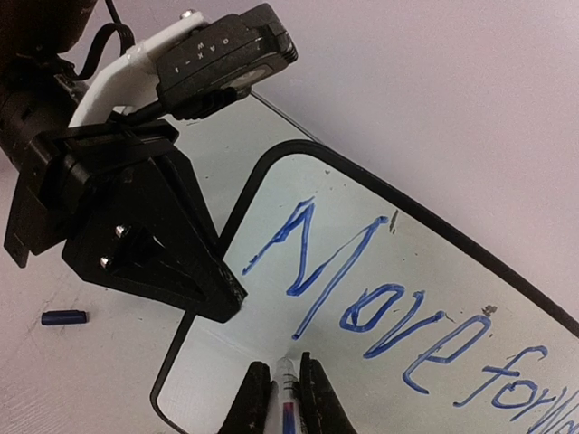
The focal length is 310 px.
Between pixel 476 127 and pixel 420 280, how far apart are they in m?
0.404

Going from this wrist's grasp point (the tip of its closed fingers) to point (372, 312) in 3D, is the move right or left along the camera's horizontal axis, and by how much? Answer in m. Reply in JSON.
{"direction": "right", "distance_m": 0.037}

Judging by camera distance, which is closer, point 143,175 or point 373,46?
point 143,175

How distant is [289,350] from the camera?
143mm

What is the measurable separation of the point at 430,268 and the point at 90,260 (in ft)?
0.497

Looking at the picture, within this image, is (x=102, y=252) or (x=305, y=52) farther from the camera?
(x=305, y=52)

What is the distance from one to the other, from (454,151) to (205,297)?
45.5 cm

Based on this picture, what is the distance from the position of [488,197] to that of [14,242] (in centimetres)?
55.0

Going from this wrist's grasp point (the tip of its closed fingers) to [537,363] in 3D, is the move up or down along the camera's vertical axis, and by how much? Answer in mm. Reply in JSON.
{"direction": "down", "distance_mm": 21}

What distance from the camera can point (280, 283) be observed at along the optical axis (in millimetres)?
137

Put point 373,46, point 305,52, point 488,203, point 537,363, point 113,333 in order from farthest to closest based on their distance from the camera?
point 305,52
point 373,46
point 488,203
point 113,333
point 537,363

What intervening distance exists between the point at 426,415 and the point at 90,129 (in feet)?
0.686

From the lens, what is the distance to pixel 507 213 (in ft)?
1.329

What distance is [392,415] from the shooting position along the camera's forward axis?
134 mm

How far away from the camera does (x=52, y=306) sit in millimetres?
224

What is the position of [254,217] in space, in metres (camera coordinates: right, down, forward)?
(-0.012, -0.001, 0.134)

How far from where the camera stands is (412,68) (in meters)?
0.438

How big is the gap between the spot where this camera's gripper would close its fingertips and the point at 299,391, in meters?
0.015

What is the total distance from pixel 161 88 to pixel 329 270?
100 mm

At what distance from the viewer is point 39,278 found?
0.771 feet

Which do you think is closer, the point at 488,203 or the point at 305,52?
the point at 488,203

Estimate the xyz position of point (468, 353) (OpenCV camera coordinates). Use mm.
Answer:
(86, 62, 118)

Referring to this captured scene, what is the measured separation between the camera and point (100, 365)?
8.28 inches

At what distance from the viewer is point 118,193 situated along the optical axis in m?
0.113

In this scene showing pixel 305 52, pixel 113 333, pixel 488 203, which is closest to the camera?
pixel 113 333

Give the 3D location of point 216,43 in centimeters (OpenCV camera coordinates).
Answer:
(-2.3, -6.2, 9.7)

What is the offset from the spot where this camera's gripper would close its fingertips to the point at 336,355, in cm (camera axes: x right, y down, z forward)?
(2.4, 1.4, 4.3)
